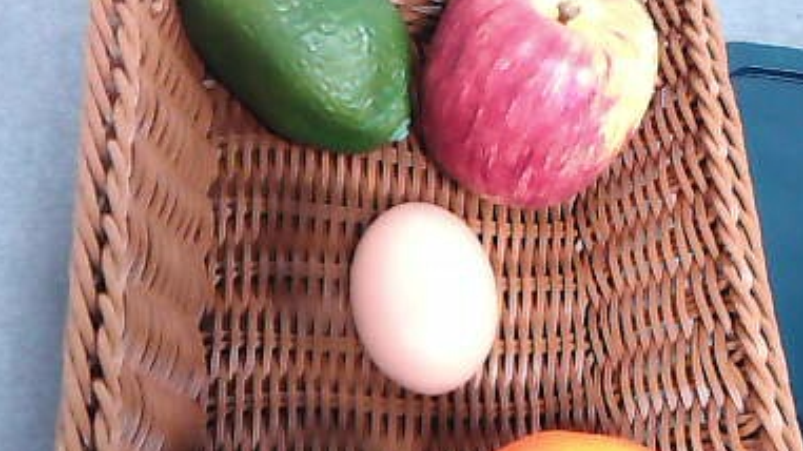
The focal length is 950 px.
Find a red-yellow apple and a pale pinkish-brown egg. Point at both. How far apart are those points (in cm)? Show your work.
Red-yellow apple: at (534, 70), depth ≈ 27.4 cm
Pale pinkish-brown egg: at (424, 296), depth ≈ 27.5 cm
Difference across the image ≈ 7.2 cm
Depth difference = 27.5 - 27.4 = 0.1 cm
Total distance = sqrt(difference across the image^2 + depth difference^2) = sqrt(7.2^2 + 0.1^2) = 7.2 cm
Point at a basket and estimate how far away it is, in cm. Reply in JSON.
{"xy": [152, 287], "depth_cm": 25.5}
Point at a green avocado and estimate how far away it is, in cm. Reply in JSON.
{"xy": [298, 22], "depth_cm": 28.0}
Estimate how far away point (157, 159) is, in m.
0.269
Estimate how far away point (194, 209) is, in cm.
29.2
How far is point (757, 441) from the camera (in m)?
0.276
